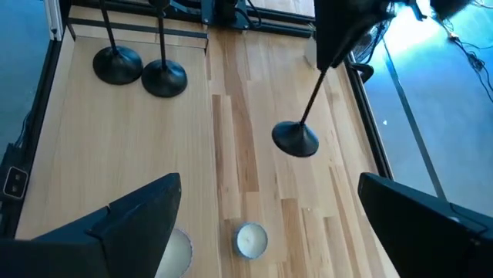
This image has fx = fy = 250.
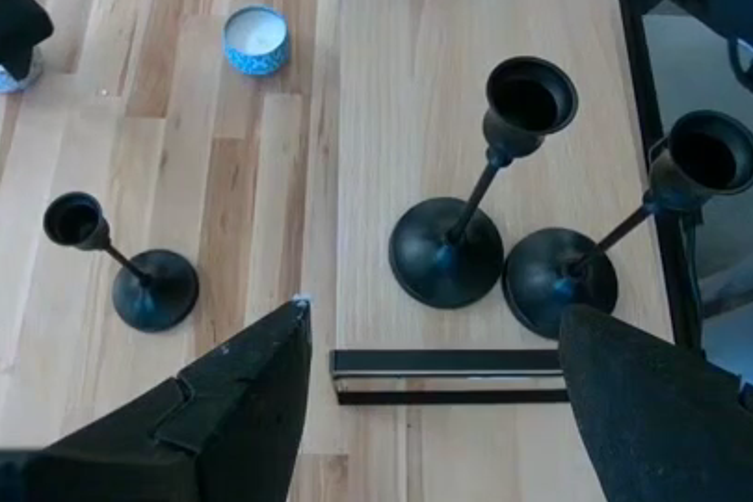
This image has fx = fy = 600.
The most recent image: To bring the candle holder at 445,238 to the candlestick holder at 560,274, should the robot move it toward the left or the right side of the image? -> right
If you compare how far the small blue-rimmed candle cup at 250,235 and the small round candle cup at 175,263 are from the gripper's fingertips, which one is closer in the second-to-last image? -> small round candle cup
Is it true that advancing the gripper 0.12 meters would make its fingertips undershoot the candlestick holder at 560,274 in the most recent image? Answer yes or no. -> yes
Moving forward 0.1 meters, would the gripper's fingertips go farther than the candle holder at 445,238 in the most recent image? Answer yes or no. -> no
